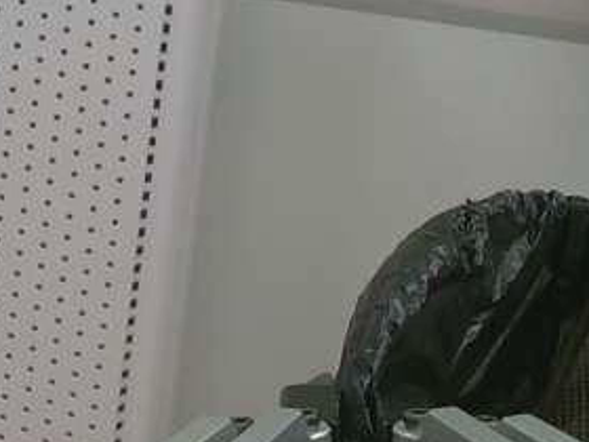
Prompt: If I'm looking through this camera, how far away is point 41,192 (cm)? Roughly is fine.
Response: 63 centimeters

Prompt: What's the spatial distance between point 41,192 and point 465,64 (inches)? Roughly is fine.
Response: 26 inches

